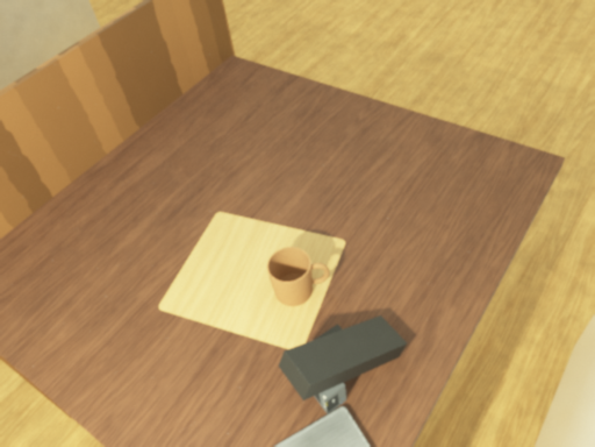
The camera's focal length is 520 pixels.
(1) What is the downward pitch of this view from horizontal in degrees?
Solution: about 49 deg
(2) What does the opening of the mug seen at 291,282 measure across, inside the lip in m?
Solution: about 0.075 m
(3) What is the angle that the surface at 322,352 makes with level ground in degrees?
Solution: about 27 deg
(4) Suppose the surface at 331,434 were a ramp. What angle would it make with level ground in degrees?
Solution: about 0 deg
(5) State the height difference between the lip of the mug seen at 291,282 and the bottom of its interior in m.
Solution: about 0.077 m
